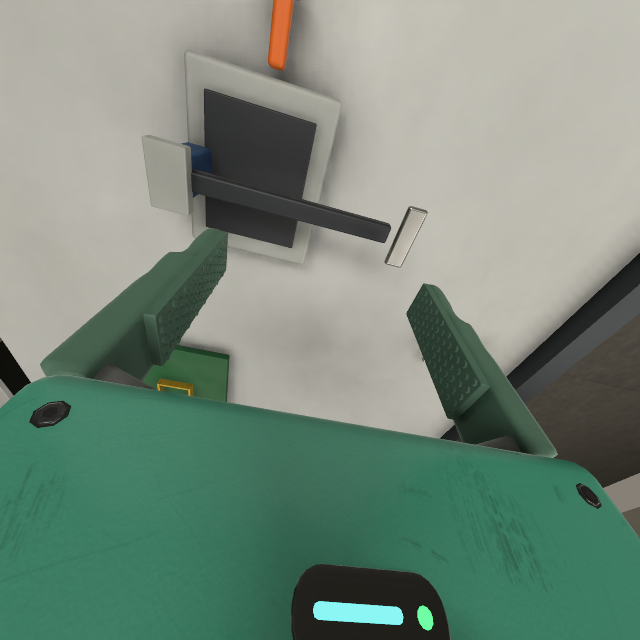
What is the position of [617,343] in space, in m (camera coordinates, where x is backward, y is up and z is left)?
(-1.386, -0.123, -1.555)

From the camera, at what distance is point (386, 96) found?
0.178 m

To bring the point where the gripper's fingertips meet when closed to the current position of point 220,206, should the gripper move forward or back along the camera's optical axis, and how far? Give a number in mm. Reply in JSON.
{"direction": "forward", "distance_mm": 56}

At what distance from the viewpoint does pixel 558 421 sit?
184.5 centimetres

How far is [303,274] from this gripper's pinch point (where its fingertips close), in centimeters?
12.3

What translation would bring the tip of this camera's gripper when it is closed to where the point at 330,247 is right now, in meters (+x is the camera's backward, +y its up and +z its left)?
(-0.101, 0.044, -0.007)

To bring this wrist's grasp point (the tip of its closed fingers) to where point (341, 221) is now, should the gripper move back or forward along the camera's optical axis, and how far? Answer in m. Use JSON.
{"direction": "forward", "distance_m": 0.021}

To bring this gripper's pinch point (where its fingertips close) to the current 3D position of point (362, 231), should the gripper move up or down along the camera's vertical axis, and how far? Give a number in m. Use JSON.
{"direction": "up", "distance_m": 0.033}

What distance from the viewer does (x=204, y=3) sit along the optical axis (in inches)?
6.10

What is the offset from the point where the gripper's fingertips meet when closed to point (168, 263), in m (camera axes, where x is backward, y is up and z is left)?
(0.048, -0.003, 0.058)

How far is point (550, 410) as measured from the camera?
1.768 metres

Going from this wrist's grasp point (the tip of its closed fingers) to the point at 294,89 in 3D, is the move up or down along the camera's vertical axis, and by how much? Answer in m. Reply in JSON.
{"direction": "up", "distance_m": 0.116}

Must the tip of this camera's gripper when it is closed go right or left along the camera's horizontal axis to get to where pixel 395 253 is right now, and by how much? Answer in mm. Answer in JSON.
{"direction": "right", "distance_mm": 48}

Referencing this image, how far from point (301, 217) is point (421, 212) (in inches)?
2.89

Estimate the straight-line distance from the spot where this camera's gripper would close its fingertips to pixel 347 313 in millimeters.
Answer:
151

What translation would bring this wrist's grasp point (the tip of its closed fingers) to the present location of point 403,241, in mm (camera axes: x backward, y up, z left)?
(-29, 28, -52)

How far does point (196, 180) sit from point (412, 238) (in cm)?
13.6

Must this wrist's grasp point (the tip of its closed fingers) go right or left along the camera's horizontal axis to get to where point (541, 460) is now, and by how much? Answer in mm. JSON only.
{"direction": "right", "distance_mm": 44}

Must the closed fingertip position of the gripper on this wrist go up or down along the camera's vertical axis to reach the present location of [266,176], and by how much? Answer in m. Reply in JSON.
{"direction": "up", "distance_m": 0.078}
